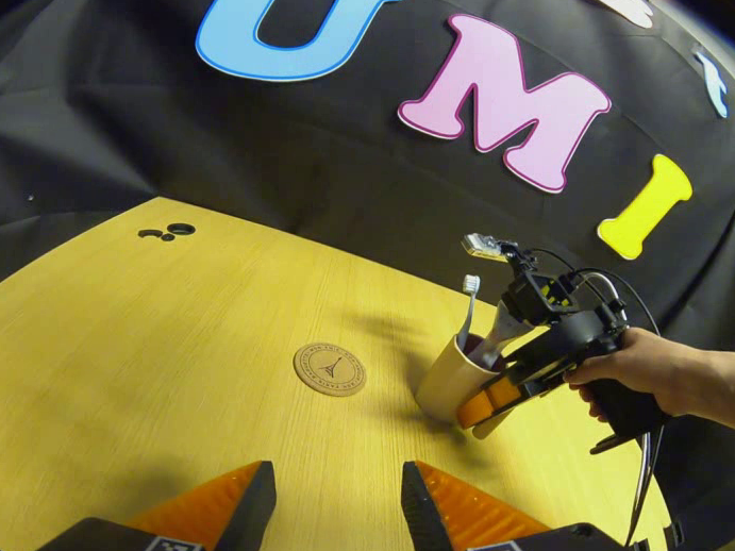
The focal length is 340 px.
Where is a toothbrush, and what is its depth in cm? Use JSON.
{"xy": [462, 339], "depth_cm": 37.4}
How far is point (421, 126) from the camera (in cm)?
48.1
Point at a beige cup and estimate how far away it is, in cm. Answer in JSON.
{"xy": [453, 380], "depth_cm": 35.1}
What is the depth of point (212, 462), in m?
0.245
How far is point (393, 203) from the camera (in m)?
0.605
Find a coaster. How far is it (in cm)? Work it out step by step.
Location: (330, 369)
Edges: (294, 357), (363, 380)
Size in the image = √((363 − 294)² + (380 − 357)²) = 73 px
Real size ≈ 8.9 cm
Distance from the camera = focal length × real size ÷ size in the image = 340 × 8.9 ÷ 73 = 41.5 cm
